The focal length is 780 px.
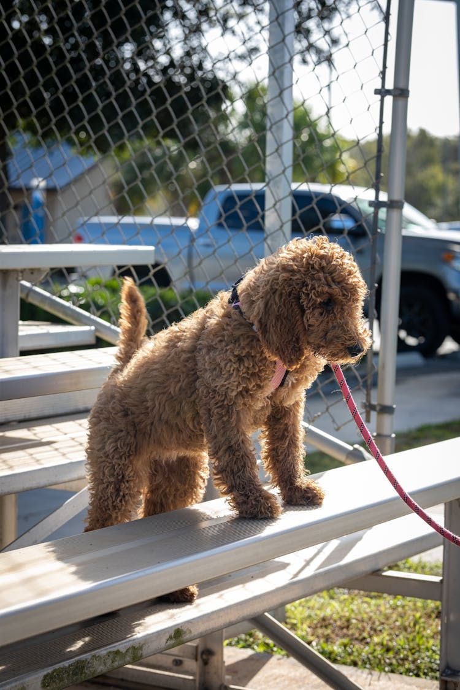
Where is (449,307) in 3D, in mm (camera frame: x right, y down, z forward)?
(2927, -498, 10375)

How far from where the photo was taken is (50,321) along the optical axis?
6.98m

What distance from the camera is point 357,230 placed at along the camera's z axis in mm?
9992

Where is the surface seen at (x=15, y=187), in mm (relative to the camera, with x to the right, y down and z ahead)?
(-5858, -4291, 21297)

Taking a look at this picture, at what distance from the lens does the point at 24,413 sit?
2.80 meters

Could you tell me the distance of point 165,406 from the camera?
1.90 m

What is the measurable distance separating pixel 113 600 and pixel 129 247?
1735 mm

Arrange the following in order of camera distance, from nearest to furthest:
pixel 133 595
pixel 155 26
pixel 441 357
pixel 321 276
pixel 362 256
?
pixel 133 595
pixel 321 276
pixel 155 26
pixel 362 256
pixel 441 357

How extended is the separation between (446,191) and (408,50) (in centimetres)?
7561

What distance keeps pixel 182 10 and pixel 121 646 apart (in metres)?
3.53

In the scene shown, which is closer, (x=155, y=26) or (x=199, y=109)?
(x=155, y=26)

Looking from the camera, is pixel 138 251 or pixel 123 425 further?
pixel 138 251

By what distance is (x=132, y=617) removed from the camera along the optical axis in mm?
1746

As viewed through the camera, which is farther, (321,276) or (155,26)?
(155,26)

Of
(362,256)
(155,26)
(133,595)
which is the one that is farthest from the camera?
(362,256)

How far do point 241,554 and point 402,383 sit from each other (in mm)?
7942

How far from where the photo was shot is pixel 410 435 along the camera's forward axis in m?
6.35

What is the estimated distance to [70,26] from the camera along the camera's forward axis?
776 cm

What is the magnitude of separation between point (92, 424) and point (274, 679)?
5.08 feet

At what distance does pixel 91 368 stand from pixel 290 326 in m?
0.94

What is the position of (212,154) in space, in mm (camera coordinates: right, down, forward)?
(-749, -8151, 33406)

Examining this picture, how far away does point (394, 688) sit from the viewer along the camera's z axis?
2846mm

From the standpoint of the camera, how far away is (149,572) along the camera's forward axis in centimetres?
139
